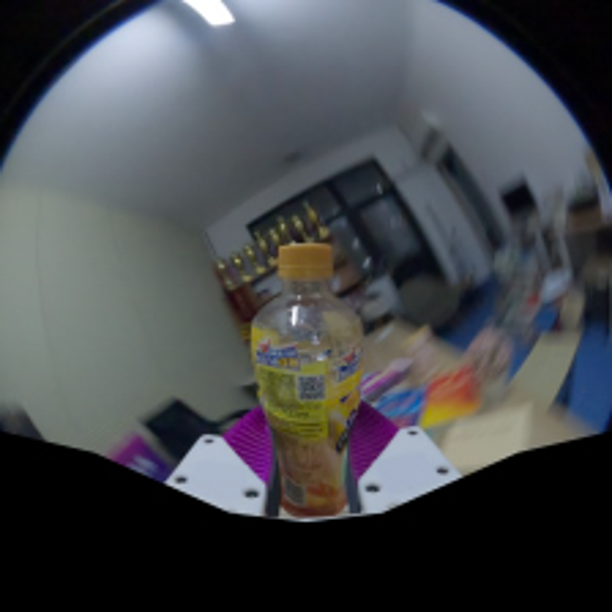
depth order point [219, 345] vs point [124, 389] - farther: point [219, 345]
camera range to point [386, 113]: 2.21 meters
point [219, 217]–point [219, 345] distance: 1.74 meters
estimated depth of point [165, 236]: 2.29 meters
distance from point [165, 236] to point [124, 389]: 1.81 meters
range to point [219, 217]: 2.92 meters
